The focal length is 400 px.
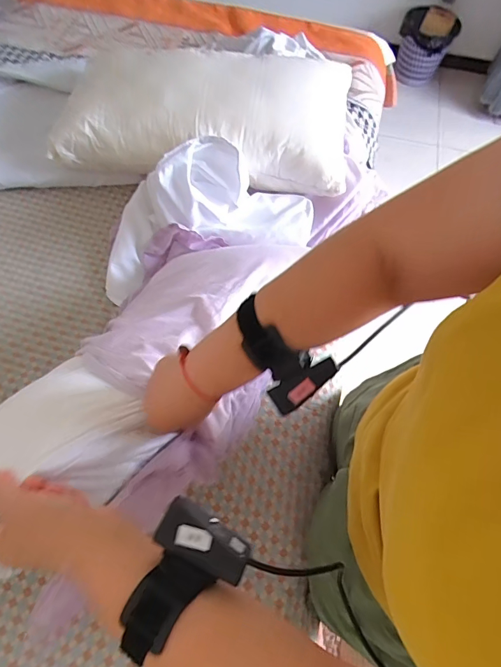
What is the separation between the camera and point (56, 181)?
939 mm

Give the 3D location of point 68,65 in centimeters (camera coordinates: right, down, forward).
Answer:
(-47.5, -70.1, 104.6)

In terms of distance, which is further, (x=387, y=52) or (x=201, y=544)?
(x=387, y=52)

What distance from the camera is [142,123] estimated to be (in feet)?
2.656

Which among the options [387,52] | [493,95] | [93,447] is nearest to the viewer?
[93,447]

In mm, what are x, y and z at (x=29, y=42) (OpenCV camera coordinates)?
(-617, -812, 1115)

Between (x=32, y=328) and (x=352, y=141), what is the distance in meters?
0.846

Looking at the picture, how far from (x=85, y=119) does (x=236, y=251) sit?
1.519 feet

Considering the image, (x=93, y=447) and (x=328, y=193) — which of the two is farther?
(x=328, y=193)

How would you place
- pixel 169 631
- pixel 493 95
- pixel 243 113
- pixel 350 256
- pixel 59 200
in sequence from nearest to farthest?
pixel 169 631 → pixel 350 256 → pixel 243 113 → pixel 59 200 → pixel 493 95

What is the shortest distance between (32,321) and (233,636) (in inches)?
29.38

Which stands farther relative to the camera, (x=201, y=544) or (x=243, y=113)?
(x=243, y=113)

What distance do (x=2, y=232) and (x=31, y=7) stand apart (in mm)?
794

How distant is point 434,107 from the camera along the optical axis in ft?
6.194

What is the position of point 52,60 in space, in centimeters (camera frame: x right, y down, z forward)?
(-52.8, -73.1, 107.0)

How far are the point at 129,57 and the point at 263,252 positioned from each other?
2.042 ft

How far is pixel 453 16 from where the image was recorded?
1.834 metres

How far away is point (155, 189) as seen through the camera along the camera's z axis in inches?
29.90

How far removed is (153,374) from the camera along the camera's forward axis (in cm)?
44.7

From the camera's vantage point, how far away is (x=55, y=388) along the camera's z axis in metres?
0.462

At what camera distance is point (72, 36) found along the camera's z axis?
1.161 meters

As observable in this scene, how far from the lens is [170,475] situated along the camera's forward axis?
1.454ft

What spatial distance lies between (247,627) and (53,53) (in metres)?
1.367
